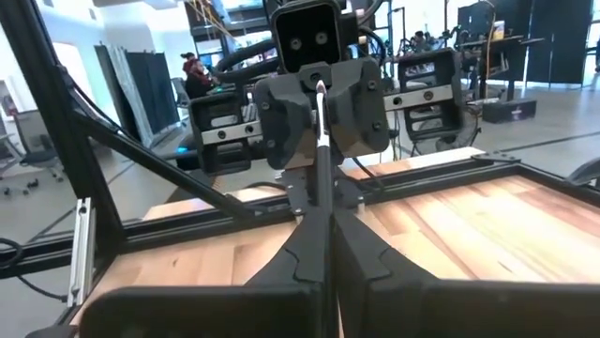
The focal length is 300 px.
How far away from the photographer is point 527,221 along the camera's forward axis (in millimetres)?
424

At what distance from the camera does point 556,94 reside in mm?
4307

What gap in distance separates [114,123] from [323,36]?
0.384m

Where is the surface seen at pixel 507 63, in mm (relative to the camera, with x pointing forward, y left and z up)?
(3948, -2762, 1406)

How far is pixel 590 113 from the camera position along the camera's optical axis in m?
3.345

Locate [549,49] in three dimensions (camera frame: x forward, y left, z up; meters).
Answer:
(4.119, -3.459, 1.659)

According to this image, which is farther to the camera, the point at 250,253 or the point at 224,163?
the point at 250,253

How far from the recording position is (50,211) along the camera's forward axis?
10.197 feet

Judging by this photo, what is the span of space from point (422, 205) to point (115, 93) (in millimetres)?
4963

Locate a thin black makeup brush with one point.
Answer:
(320, 141)

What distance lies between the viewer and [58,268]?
1.570ft

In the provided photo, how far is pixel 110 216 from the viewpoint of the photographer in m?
0.473

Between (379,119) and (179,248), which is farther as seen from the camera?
(179,248)

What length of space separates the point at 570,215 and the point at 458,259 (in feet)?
0.644

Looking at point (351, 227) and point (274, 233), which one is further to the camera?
point (274, 233)

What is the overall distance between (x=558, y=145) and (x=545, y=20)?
2.451 m

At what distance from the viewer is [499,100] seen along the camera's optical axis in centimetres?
377.3

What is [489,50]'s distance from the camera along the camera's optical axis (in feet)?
12.457
